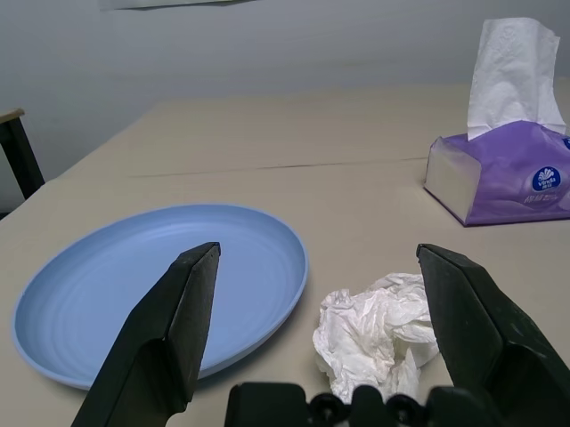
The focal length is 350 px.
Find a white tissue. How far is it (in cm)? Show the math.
Position in the image: (513, 76)
Edge pixels: (508, 19), (515, 120)
Size in the image = √((515 − 508)² + (120 − 19)²) = 101 px
True size ≈ 8.8 cm
Depth = focal length × true size ÷ size in the image = 350 × 8.8 ÷ 101 = 30.5 cm
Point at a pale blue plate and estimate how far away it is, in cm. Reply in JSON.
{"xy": [74, 307], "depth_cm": 23.6}
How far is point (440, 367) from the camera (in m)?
0.192
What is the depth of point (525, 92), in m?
0.321
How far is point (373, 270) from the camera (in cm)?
27.1
